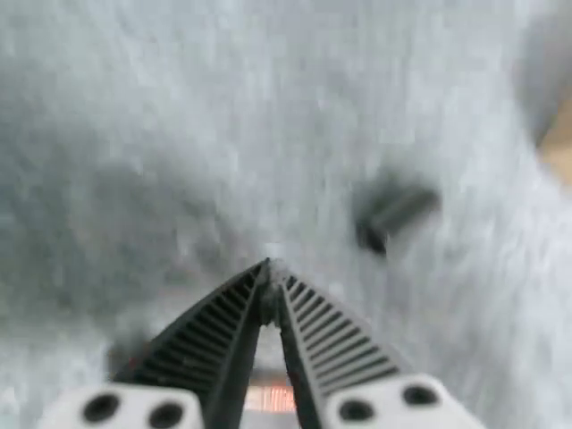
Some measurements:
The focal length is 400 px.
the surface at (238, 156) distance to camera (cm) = 15
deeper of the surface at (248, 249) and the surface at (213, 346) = surface at (248, 249)
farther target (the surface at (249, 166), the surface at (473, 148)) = surface at (473, 148)
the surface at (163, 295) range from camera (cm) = 13
